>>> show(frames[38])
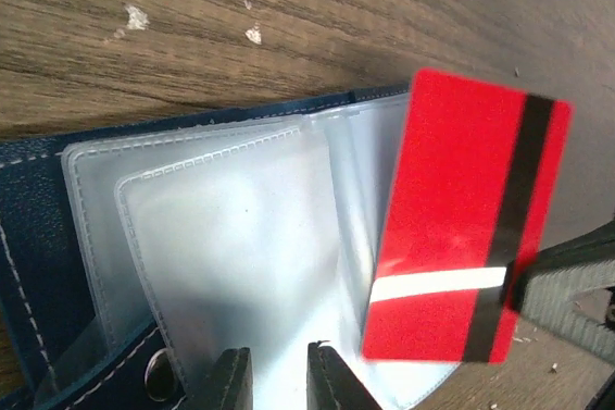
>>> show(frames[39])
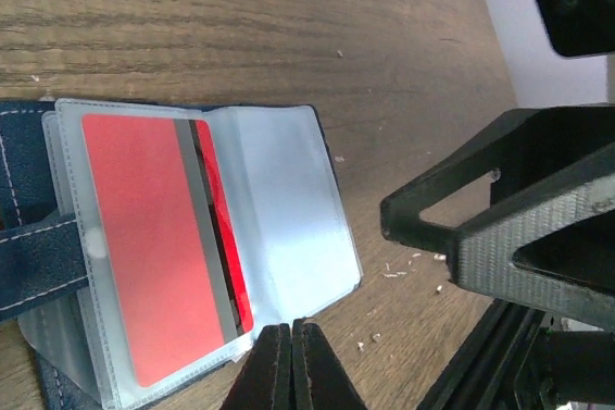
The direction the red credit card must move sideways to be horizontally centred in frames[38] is left.
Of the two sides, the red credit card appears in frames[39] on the left.
